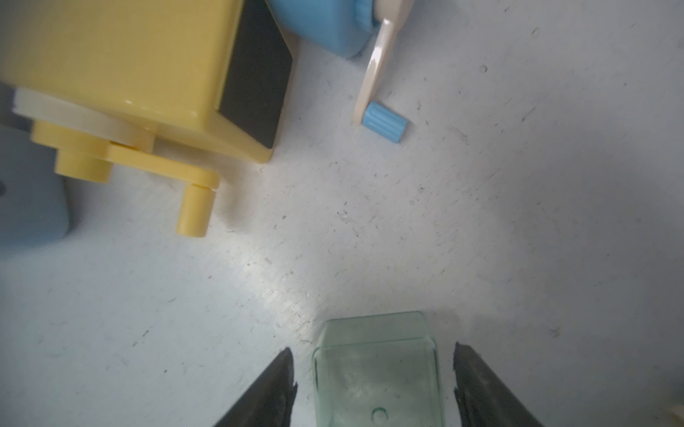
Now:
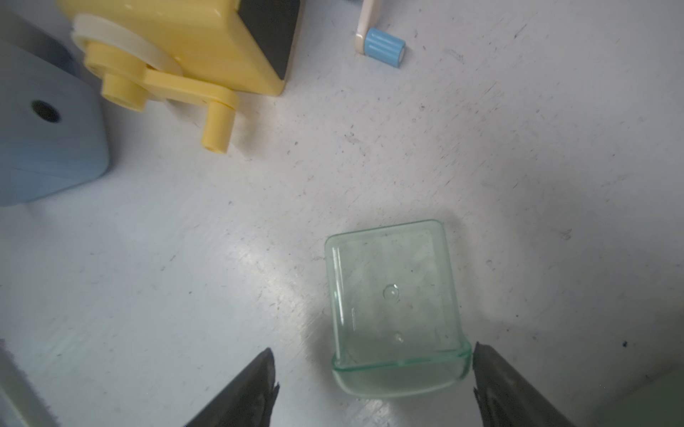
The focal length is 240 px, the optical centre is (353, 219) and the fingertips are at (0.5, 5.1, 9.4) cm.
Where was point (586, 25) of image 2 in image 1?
[595, 114]
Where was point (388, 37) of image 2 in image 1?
[390, 115]
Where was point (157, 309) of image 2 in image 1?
[128, 387]
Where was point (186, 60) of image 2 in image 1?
[158, 130]
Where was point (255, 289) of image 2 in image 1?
[237, 370]
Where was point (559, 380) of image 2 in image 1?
out of view
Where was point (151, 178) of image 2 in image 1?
[120, 243]
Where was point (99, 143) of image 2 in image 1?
[57, 206]
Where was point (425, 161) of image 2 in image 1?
[420, 247]
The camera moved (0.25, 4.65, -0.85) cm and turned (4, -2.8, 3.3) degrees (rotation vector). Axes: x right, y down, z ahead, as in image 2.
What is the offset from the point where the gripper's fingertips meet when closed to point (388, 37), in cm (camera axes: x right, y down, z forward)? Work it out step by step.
In image 1: (390, 115)
Lens distortion: small
With the camera's turn undone = (390, 115) rotated by (-4, 2.8, -3.3) degrees = (395, 131)
Parallax in y = 131 - 37 = 94 px
Pixels from centre = 131 - 219 = -88 px
Depth = (focal length · move down - pixels from centre · move ahead) / parallax = (240 · 4.65 - (-88) · (-0.85)) / 94 = (1116 - 74.8) / 94 = 1041.2 / 94 = 11.1 cm
Right of the camera ≈ 1.6 cm
Down from the camera ≈ -7.9 cm
From the fingertips = (right, down, depth) - fingertips = (1.6, -7.9, 11.1) - (0.5, 5.1, 9.4) = (1.1, -13.0, 1.7) cm
Would closing now pinch that exact spot? no
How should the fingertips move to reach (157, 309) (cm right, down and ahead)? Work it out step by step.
In image 1: (128, 387)
Lens distortion: small
With the camera's turn undone = (128, 387) rotated by (-4, 2.8, -3.3) degrees = (148, 418)
Parallax in y = 418 - 309 = 109 px
Pixels from centre = 418 - 219 = 199 px
Depth = (focal length · move down - pixels from centre · move ahead) / parallax = (240 · 4.65 - 199 · (-0.85)) / 109 = (1116 - (-169.15)) / 109 = 1285.15 / 109 = 11.8 cm
Right of the camera ≈ -9.7 cm
Down from the camera ≈ 4.2 cm
From the fingertips = (right, down, depth) - fingertips = (-9.7, 4.2, 11.8) - (0.5, 5.1, 9.4) = (-10.2, -0.9, 2.4) cm
Would closing now pinch that exact spot? no
